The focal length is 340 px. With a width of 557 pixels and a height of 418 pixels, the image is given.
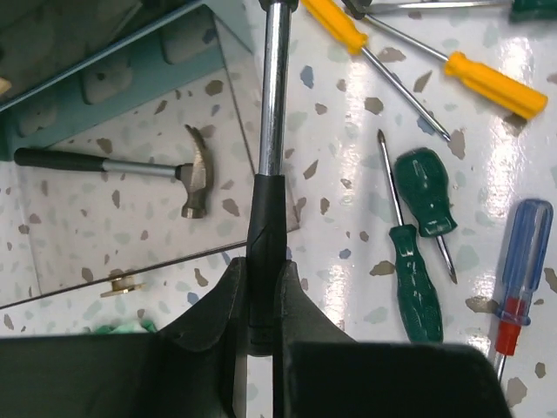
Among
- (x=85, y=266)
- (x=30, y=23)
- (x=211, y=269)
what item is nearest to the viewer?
(x=30, y=23)

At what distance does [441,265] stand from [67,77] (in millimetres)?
419

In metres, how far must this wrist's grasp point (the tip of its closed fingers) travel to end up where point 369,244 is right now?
0.137

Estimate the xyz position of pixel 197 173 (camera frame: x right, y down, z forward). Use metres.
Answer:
(-0.075, -0.033, 0.292)

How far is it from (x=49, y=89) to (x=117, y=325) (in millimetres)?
274

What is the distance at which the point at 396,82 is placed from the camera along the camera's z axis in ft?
0.833

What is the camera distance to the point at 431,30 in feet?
0.817

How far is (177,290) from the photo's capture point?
323 millimetres

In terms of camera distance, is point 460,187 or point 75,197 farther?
point 75,197

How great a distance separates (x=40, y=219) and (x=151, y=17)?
28.5cm

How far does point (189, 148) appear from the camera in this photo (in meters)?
0.319

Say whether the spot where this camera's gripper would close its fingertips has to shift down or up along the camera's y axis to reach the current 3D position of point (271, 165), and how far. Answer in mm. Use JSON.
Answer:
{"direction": "up", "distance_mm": 42}

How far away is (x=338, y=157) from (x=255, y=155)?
7.3cm

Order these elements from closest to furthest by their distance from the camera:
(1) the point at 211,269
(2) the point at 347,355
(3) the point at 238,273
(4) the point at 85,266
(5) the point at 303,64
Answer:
(2) the point at 347,355 < (3) the point at 238,273 < (5) the point at 303,64 < (1) the point at 211,269 < (4) the point at 85,266

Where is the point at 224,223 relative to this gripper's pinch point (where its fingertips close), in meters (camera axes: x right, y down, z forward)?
(-0.046, -0.014, 0.158)

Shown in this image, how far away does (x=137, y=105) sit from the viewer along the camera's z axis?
0.340 metres

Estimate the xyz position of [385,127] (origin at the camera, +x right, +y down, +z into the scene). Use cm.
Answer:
(7.8, -6.5, 26.0)

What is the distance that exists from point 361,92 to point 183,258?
216mm

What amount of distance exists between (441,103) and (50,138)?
1.317 feet

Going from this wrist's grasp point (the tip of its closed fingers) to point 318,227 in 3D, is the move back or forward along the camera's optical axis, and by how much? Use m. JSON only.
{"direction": "forward", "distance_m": 0.129}

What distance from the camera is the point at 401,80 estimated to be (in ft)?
0.839

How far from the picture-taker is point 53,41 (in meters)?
0.231

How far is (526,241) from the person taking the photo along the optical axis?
0.712 ft

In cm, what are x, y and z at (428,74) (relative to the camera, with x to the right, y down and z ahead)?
(10.7, -10.2, 24.9)

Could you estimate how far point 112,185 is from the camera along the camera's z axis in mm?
350

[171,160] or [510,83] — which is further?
[171,160]
